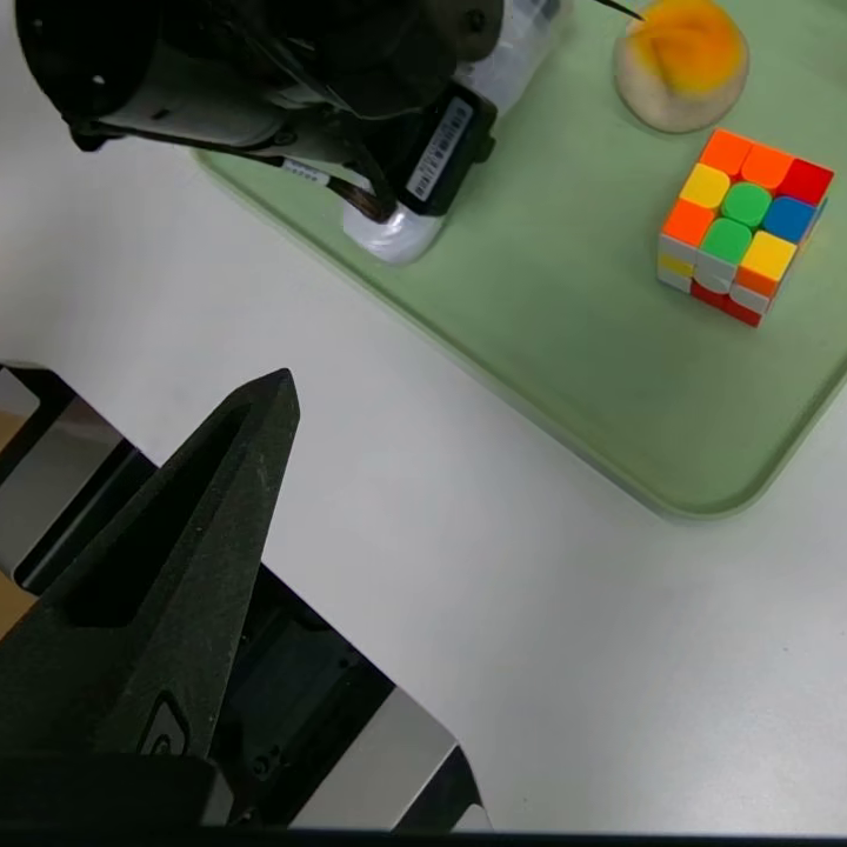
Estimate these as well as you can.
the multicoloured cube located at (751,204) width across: 2in
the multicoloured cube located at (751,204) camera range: 13in
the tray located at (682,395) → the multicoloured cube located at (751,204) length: 4in
